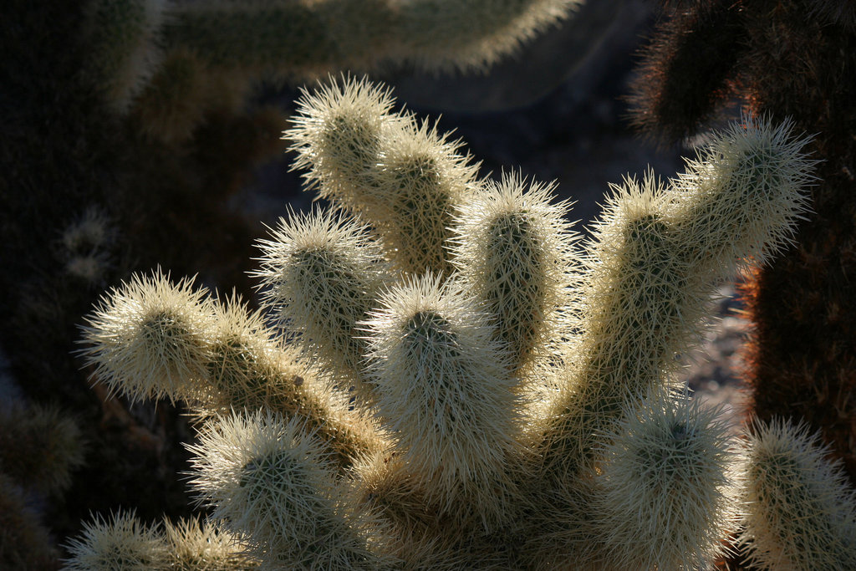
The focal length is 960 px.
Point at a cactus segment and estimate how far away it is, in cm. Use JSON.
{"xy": [441, 385], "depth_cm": 44.2}
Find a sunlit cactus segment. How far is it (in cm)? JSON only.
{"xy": [624, 319], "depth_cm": 49.7}
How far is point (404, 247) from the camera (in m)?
0.57
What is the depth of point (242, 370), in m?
0.54
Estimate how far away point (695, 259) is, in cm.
48.9
